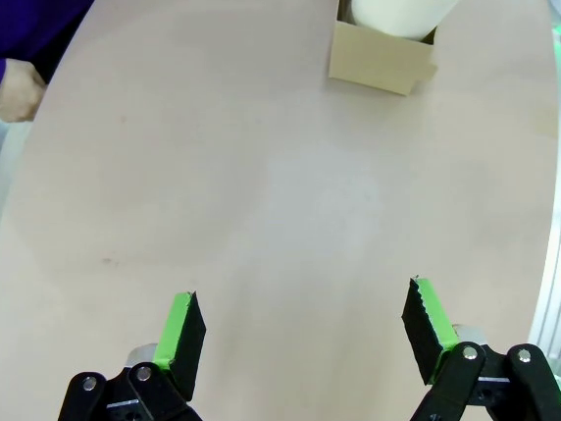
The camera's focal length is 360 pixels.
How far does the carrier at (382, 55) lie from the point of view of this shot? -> about 27.4 cm
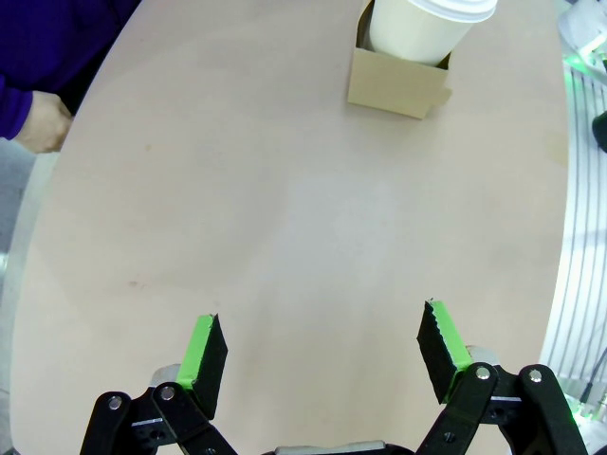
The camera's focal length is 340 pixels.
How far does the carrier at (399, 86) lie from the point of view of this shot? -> about 28.6 cm
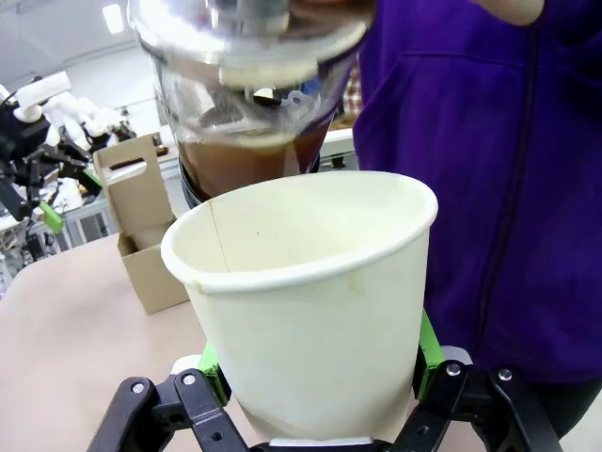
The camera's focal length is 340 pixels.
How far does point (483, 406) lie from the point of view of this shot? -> about 8.4 cm
